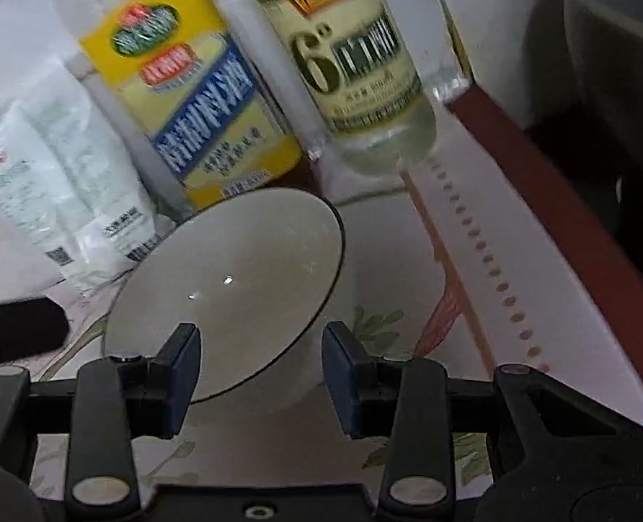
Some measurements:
(1) which of the point at column 69, row 186 and the point at column 223, row 270 does the camera see from farther away
Solution: The point at column 69, row 186.
(2) Report the depth value at the point at column 515, row 98. [mm] A rough figure will do.
Solution: Around 370 millimetres.
(3) Has the point at column 105, row 206 got more than 100 millimetres of space between it and the camera? Reply YES or NO.
Solution: YES.
(4) Are the camera and the point at column 251, row 257 separated by more than 100 millimetres? Reply YES or NO.
Solution: YES.
(5) How far away from the viewer does the point at column 446, row 357 sit? [mm] A rough figure will do.
Solution: Around 222 millimetres.
(6) Distance between the point at column 446, row 357 and the point at column 515, row 98 please
[mm] A rough figure will do.
Solution: Around 237 millimetres.
(7) how far away is the point at column 579, row 76 from the camera in this shot
[mm] A rough figure will do.
Solution: Around 230 millimetres.
(8) What is the Euclidean distance between the point at column 105, row 206 and the point at column 251, row 257? [mm] A rough figure will do.
Solution: Around 135 millimetres.
